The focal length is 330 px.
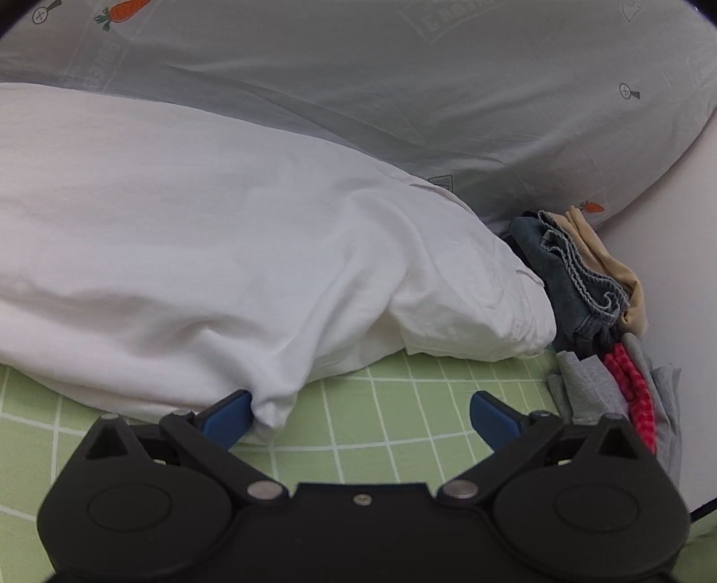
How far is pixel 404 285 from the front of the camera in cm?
23.6

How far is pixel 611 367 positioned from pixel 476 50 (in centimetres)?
47.0

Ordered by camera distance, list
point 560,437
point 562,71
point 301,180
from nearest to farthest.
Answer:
point 560,437, point 301,180, point 562,71

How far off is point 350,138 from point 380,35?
0.160 meters

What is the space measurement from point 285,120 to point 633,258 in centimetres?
73.4

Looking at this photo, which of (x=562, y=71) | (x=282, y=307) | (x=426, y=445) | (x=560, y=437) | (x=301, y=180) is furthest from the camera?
(x=562, y=71)

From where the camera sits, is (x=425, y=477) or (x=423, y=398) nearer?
(x=425, y=477)

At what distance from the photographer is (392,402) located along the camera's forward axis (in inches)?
8.77

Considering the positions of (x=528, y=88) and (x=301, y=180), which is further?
(x=528, y=88)

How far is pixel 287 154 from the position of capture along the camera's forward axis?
0.979ft

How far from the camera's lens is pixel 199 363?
14.7 cm

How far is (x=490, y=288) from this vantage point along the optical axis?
0.284 metres

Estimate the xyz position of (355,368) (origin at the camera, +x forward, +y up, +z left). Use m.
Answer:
(0.222, -0.038, 0.007)

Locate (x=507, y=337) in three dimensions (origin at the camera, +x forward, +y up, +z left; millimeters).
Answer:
(271, -22, -123)

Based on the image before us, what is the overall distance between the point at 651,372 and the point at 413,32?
556mm

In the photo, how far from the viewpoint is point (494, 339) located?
26.2cm

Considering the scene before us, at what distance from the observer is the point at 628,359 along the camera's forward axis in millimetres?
343

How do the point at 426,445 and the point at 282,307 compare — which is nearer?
the point at 282,307

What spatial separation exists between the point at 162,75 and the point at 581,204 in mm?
734

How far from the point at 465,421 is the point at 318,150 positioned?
302 mm

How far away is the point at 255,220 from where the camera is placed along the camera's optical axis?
0.769 ft

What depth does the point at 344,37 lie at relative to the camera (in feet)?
1.024

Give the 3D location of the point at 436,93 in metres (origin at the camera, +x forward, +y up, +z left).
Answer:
(0.392, 0.306, -0.100)
